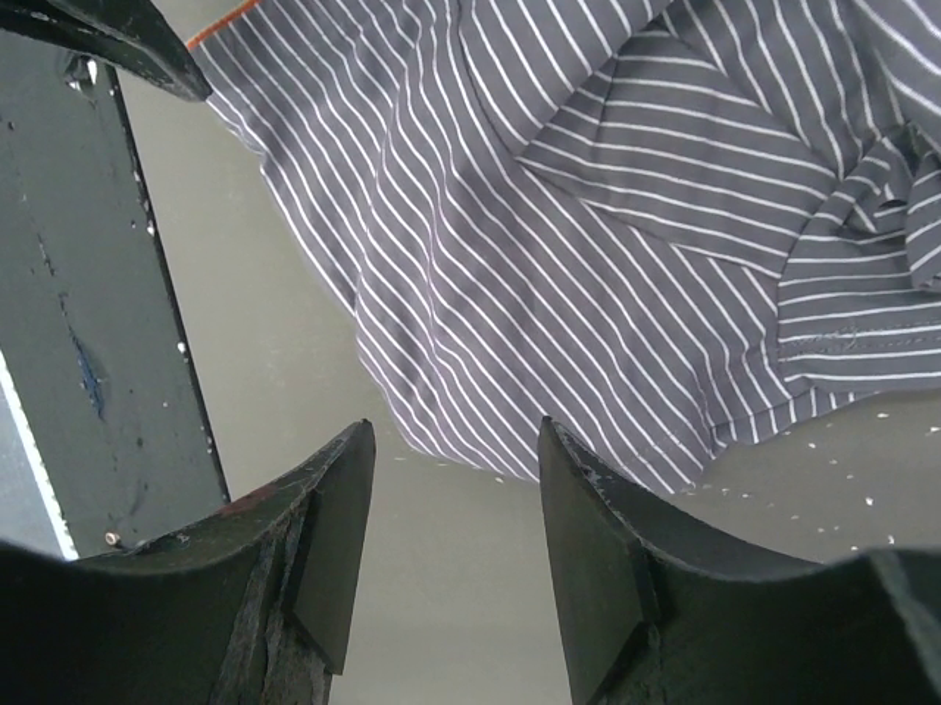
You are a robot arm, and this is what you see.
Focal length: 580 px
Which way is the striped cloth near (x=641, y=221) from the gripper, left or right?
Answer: Right
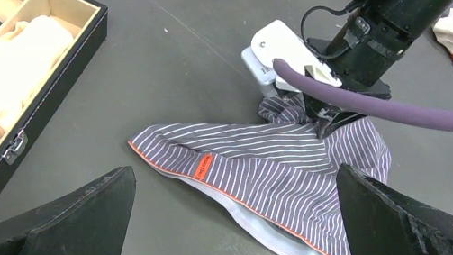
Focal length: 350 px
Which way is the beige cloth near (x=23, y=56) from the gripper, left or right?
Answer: Left
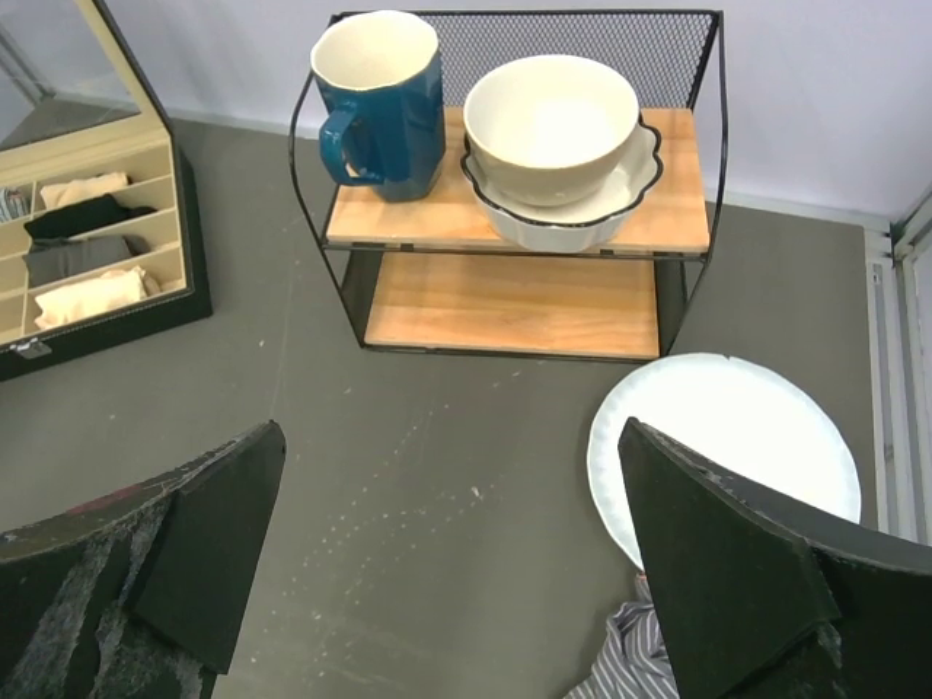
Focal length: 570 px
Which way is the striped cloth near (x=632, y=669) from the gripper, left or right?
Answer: Right
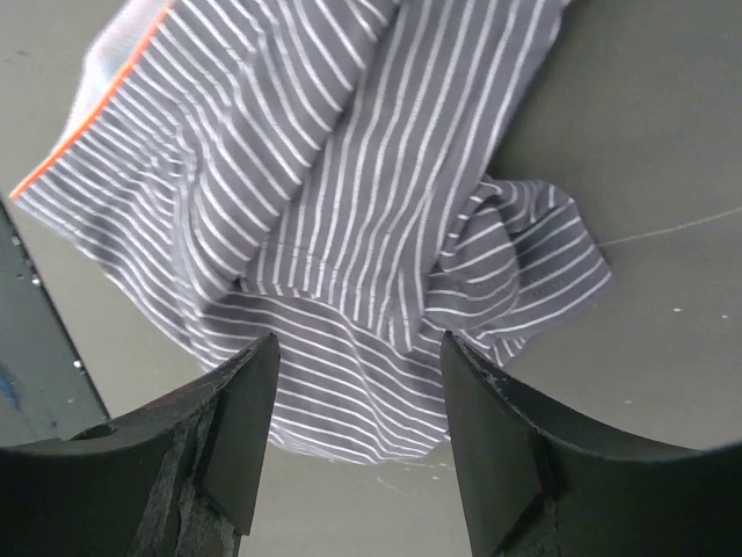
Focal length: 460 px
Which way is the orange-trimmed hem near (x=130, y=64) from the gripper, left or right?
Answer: Left
